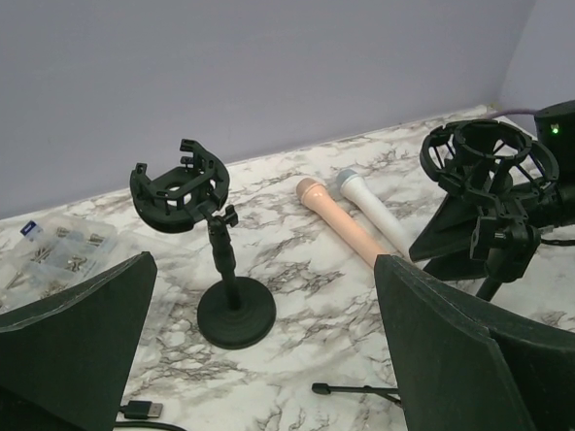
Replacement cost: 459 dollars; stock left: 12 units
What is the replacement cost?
459 dollars
distance from camera to pixel (114, 300)? Say it as you would aloud.
eleven centimetres
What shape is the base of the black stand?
Round and flat, like a disc
Find the distance between the peach microphone @ (344, 223) and the camera. Say it as you would aloud.
sixty-one centimetres
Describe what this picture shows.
A marble-patterned tabletop holds a black stand, two microphone-shaped objects and a clear case of small parts, with dark gripper fingers in the foreground and black equipment on the right.
How far is pixel (127, 49) to pixel (409, 176)? Say it as you would aloud.
fifty-four centimetres
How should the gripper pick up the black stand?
Grip it gently by its upright stem and lift it straight up, keeping it level.
Checking: how far is pixel (186, 145) from the peach microphone @ (344, 223)? Say it as you would aloud.
twenty-nine centimetres
